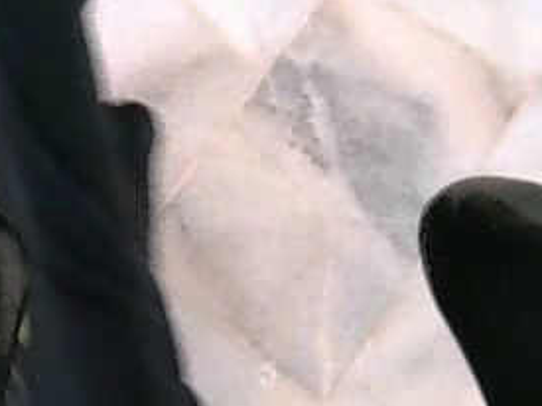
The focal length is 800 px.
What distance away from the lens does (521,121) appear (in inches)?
38.22

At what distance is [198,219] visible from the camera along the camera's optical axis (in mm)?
836

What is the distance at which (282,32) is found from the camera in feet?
3.03

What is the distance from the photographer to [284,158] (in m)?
0.88

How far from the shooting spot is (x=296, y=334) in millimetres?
829

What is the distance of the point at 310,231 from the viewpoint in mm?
865

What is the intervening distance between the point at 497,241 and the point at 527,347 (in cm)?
1.2

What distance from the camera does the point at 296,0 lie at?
93.9 cm

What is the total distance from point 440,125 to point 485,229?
86.8 cm

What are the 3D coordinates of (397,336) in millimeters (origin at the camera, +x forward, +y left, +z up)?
(857, -127, -138)

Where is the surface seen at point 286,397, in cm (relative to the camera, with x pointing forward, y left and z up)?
(80.9, -1.4, -19.5)

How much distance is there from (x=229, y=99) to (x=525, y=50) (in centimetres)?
36.4

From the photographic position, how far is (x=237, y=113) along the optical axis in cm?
88.1

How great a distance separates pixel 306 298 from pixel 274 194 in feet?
0.38

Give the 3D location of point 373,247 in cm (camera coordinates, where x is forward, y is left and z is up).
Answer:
(87.8, -10.6, -4.8)

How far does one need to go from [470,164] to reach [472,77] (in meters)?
0.11

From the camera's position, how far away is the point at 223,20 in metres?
0.91

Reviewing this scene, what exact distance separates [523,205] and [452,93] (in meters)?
0.89
